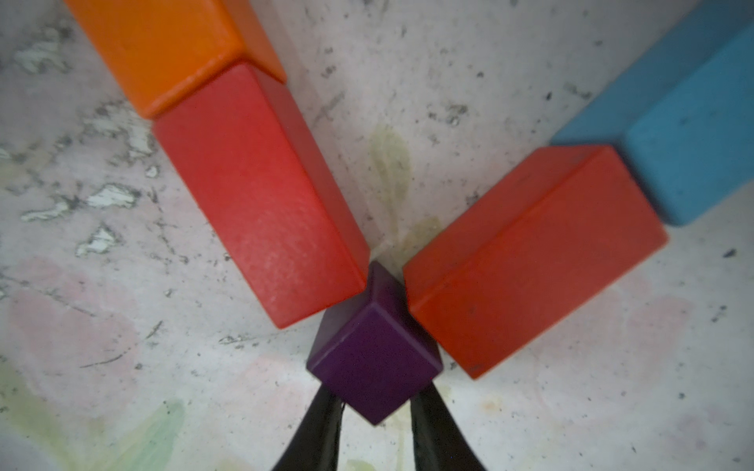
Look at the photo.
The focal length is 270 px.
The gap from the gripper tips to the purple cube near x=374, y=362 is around 1 inch.
